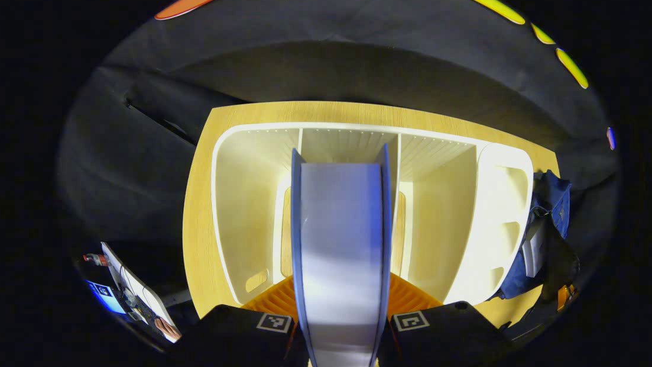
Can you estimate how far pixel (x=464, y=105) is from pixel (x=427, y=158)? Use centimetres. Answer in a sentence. The segment joining pixel (x=427, y=158) and pixel (x=464, y=105) has a length of 22.9 centimetres.
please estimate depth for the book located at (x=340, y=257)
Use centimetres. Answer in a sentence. The distance between the lens and the book located at (x=340, y=257) is 8.2 centimetres.
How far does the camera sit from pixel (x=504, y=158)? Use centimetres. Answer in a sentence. The depth of pixel (x=504, y=158) is 12.3 centimetres.
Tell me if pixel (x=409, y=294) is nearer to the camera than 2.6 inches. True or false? false
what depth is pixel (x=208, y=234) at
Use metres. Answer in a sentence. Pixel (x=208, y=234) lies at roughly 0.310 metres from the camera.
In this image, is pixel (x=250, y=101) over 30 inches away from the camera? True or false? false
